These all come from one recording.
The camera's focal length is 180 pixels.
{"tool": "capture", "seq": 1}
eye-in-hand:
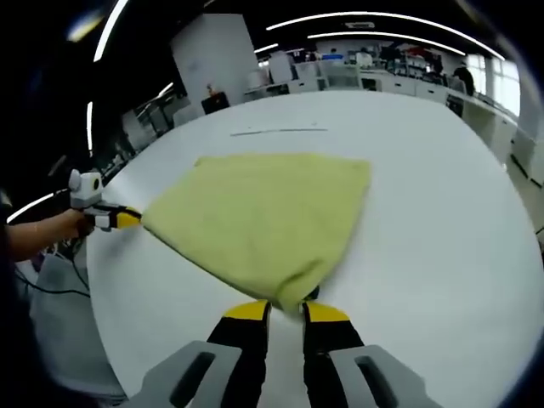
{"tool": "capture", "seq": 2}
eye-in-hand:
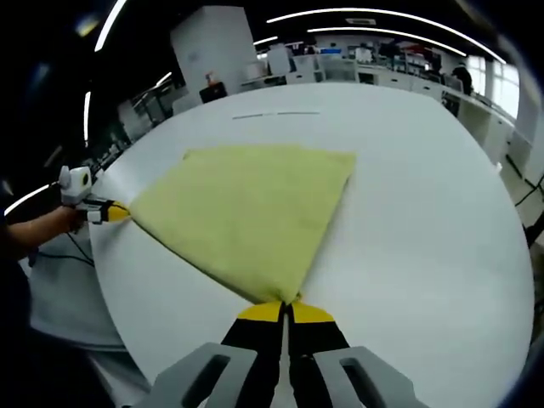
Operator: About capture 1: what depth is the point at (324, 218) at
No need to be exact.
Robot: approx. 172 millimetres
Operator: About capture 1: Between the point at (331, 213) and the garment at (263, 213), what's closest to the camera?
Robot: the point at (331, 213)
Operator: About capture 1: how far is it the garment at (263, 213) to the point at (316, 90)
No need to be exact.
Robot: approx. 2301 millimetres
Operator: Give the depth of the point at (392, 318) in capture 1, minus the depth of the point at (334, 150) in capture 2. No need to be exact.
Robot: -147 millimetres
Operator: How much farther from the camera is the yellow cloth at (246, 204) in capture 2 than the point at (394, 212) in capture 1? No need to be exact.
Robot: 36 millimetres
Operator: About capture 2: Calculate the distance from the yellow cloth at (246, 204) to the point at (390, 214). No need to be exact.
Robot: approx. 157 millimetres
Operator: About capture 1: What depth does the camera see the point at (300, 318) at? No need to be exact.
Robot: approx. 121 millimetres
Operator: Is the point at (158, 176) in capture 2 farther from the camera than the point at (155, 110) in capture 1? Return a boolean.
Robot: false
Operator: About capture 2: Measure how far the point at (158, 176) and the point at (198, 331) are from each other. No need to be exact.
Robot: approx. 384 millimetres
